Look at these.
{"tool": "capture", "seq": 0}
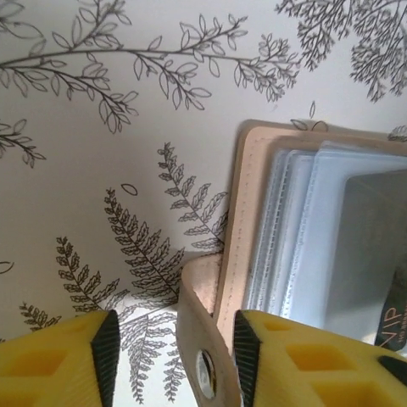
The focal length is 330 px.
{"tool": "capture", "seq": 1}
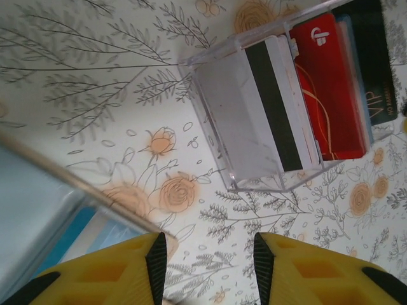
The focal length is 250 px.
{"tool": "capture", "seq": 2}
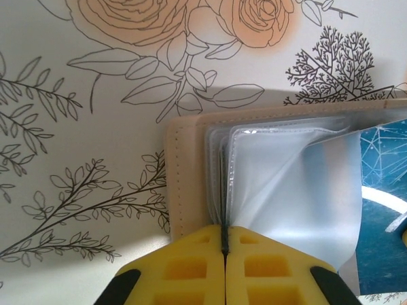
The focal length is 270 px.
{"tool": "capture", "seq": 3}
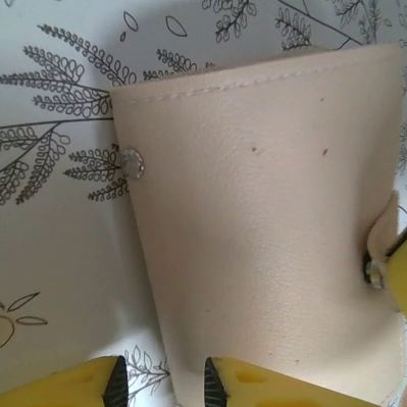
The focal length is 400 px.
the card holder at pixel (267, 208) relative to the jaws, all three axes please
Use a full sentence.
Expressed in the hand's own frame, the displacement to the card holder at pixel (267, 208) is 0.020 metres right, 0.040 metres up and 0.006 metres forward.
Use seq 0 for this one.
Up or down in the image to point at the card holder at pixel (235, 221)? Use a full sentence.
To be aimed dead at the card holder at pixel (235, 221), I should move in my camera view up.
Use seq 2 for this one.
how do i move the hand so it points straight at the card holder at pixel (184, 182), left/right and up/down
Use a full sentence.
The planar move that aligns the end effector with the card holder at pixel (184, 182) is 0.014 metres left and 0.017 metres up.
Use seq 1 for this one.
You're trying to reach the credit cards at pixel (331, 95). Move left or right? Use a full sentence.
The credit cards at pixel (331, 95) lie to the gripper's right.
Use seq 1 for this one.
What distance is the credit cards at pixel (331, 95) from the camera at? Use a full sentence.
The distance from the camera to the credit cards at pixel (331, 95) comes out to 0.151 metres.
